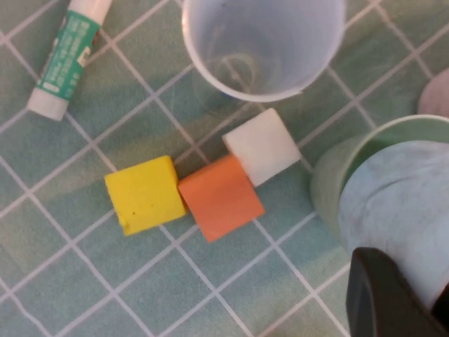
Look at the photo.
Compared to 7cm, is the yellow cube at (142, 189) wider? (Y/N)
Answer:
N.
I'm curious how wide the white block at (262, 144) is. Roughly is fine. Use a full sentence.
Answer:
In reality, the white block at (262, 144) is 3cm wide.
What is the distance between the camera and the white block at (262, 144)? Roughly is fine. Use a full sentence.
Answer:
The depth of the white block at (262, 144) is 24cm.
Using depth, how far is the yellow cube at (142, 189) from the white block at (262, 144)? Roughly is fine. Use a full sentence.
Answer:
Measured in 3D, the distance from the yellow cube at (142, 189) to the white block at (262, 144) is 7cm.
